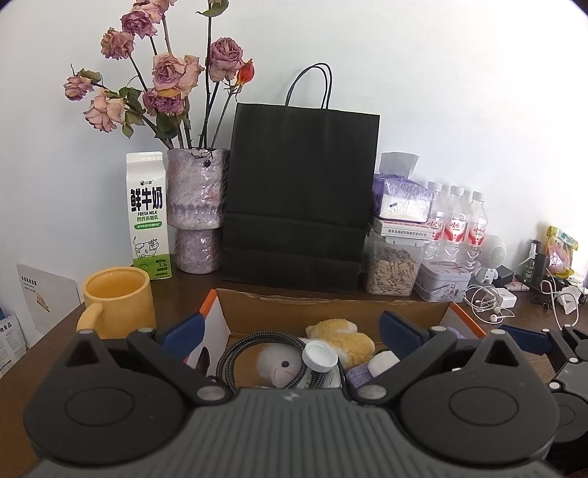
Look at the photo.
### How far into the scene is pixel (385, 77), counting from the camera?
Roughly 48.9 cm from the viewpoint.

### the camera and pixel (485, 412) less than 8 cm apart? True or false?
true

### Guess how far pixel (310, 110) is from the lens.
Approximately 43.5 cm.

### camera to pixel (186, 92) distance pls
Roughly 35.5 cm from the viewpoint.

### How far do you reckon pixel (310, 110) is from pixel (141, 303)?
That's roughly 39.8 cm.

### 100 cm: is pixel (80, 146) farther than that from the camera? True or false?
false

